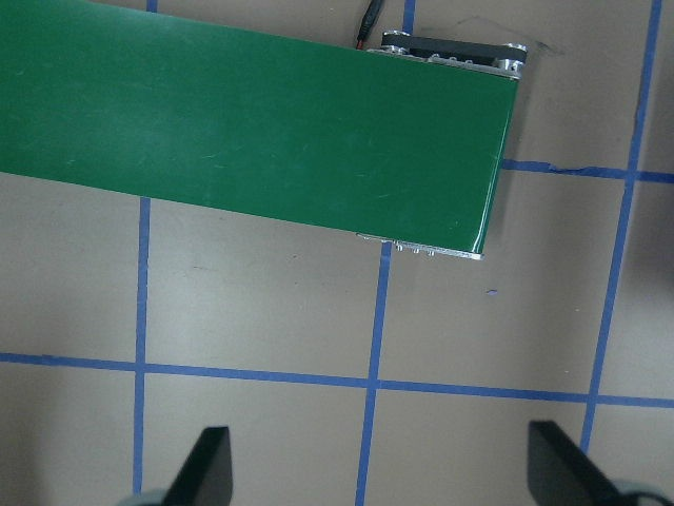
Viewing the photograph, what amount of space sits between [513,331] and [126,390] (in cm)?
41.3

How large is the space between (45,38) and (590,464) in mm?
471

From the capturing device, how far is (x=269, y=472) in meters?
0.53

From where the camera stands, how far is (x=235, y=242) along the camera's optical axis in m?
0.49

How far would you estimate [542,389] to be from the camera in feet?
1.72

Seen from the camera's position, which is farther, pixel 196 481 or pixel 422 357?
pixel 422 357

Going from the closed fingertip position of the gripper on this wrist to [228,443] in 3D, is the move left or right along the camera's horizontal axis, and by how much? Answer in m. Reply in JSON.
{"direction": "left", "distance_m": 0.045}

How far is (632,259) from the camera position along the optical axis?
0.50m

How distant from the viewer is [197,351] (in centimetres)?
51.0

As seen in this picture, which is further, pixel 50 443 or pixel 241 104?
pixel 50 443

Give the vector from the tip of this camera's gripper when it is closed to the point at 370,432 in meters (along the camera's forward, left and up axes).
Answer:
(0.367, -0.018, -0.138)

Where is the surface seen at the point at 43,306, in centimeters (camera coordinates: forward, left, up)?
(50.0, 30.9, -5.8)

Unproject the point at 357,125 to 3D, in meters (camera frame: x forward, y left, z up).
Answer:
(0.411, -0.012, 0.104)

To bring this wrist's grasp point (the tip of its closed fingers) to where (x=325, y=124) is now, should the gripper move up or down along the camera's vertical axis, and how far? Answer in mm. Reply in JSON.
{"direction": "up", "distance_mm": 165}

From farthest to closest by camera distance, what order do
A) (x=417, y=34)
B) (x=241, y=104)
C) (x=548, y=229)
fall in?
1. (x=548, y=229)
2. (x=417, y=34)
3. (x=241, y=104)

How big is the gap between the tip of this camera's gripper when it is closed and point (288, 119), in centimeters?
30.7

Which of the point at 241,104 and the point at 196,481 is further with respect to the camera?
the point at 241,104

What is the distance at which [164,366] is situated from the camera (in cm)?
51.2

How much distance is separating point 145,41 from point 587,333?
0.51 m

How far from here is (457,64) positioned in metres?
0.40

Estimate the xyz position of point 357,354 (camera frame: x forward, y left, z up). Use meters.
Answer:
(0.513, -0.015, -0.111)

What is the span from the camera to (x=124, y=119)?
0.41 m

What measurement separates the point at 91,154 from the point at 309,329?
260 mm

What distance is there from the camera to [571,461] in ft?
0.39

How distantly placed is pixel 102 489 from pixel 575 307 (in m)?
0.55

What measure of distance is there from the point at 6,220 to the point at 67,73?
0.18 m

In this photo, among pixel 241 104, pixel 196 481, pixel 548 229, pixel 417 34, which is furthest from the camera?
pixel 548 229
